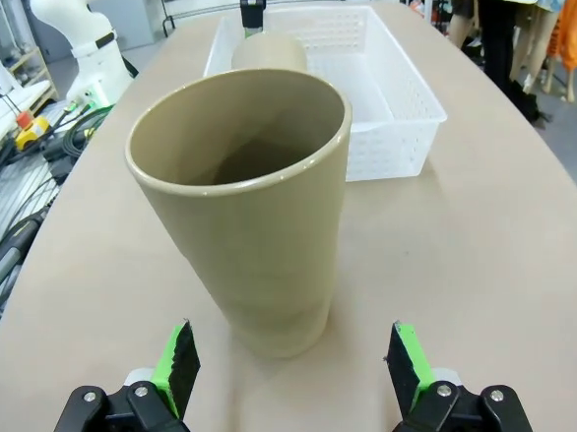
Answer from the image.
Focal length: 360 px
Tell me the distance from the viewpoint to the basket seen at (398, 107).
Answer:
37.8 centimeters.
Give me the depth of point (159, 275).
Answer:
27.8 centimeters.
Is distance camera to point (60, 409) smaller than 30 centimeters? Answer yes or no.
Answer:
Yes.
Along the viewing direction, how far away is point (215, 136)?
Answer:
17.0 centimeters.
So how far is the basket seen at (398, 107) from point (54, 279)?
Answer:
39.8 centimeters.
